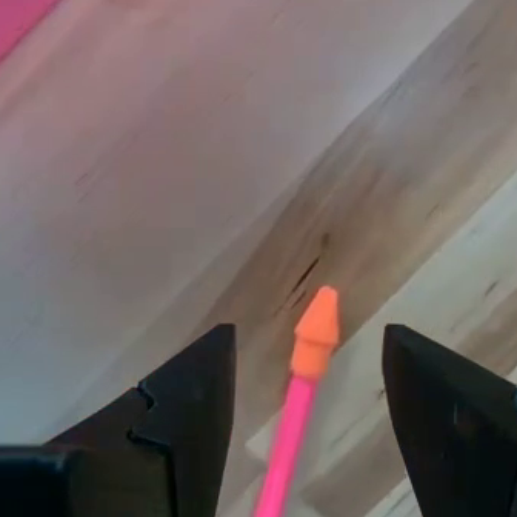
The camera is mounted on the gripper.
Input: Move the end effector until it points at the pink pencil at [288, 430] — how far in each direction, sideways and vertical? Measure in metres.
Output: 0.006m to the left / 0.039m down
Input: From the fingertips, how far forward (along the gripper axis) is the pink pencil at [288, 430]? Measure in metres.
Output: 0.022m
